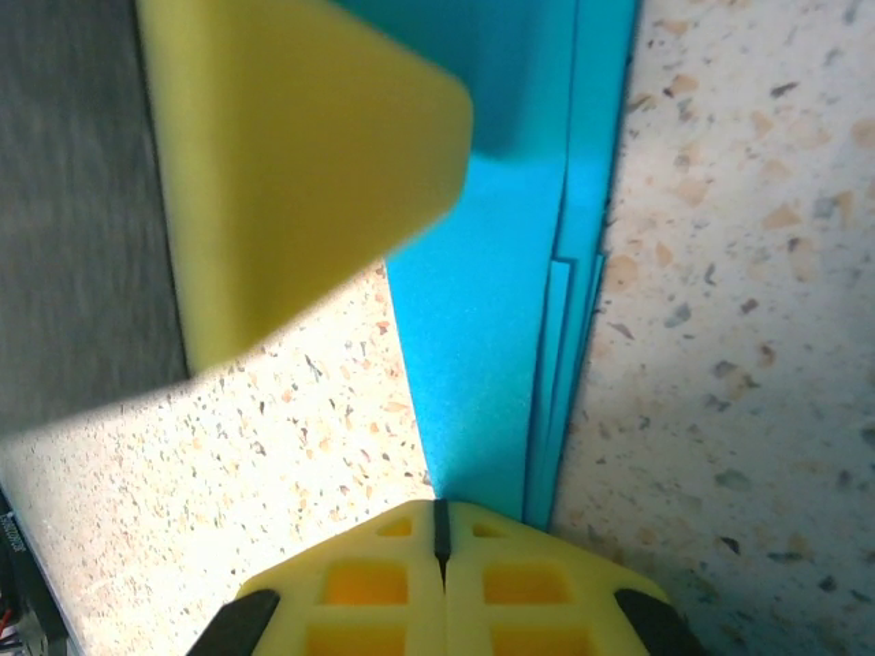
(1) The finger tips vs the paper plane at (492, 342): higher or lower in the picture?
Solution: Lower.
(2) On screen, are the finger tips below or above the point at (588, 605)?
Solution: Above.
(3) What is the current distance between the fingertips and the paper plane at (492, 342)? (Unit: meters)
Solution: 0.036 meters.
